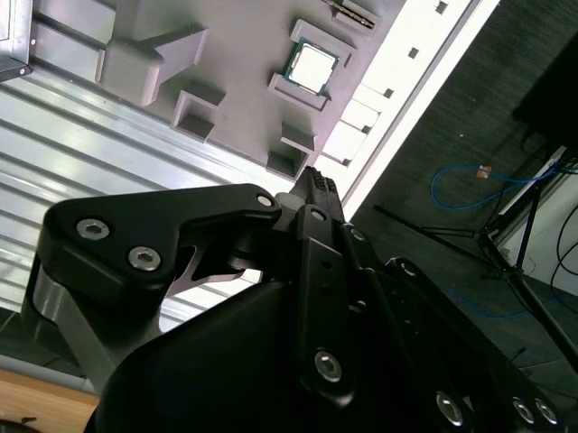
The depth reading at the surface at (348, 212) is 41.0 centimeters.
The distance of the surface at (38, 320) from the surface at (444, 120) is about 130.2 centimeters.
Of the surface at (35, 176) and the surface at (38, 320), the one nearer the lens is the surface at (38, 320).
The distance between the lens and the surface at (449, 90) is 114.2 centimeters.
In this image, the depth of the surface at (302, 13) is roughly 29.9 centimeters.
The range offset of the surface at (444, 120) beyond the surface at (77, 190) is 78.6 centimeters.
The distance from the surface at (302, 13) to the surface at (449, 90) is 100.9 centimeters.
